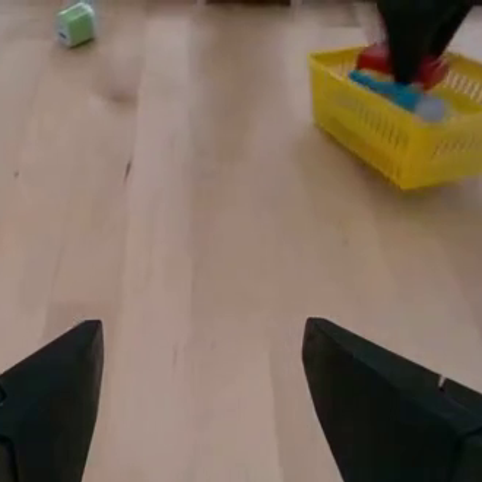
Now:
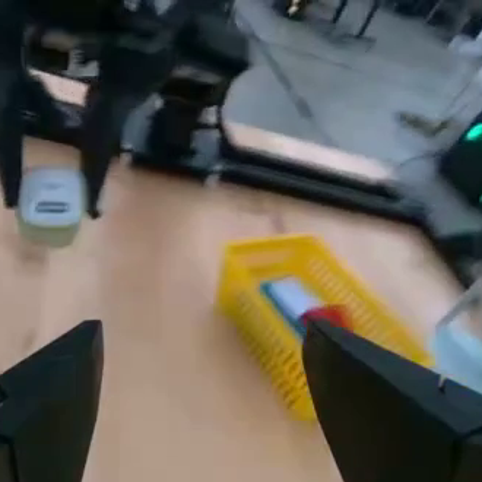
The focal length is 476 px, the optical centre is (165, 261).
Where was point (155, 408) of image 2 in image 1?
[243, 215]
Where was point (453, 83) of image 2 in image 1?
out of view
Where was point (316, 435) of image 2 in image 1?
[403, 229]
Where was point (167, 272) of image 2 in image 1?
[250, 99]
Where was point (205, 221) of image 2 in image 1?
[289, 44]
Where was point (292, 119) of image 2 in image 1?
out of view
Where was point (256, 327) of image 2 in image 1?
[340, 136]
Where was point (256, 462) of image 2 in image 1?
[340, 252]
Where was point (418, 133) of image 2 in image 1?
out of view
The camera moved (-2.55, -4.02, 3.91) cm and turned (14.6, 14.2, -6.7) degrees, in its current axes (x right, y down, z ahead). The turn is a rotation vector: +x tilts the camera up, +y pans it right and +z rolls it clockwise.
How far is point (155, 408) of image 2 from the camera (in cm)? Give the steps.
Same point in image 1: (243, 215)
Lens distortion: small
Corrected for the turn = (243, 215) rotated by (-14.6, -14.2, 6.7) degrees = (122, 340)
Disparity in y = 340 − 408 = -68 px
Pixels from centre = 340 − 261 = 79 px
Depth = (focal length × move down − pixels from centre × move ahead) / disparity = (476 × (-4.02) − 79 × 3.91) / (-68) = (-1913.52 − 308.89) / (-68) = -2222.41 / (-68) = 32.7 cm
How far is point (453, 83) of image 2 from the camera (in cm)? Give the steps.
Same point in image 1: out of view, so can't triangulate
Depth ≈ 501.2 cm
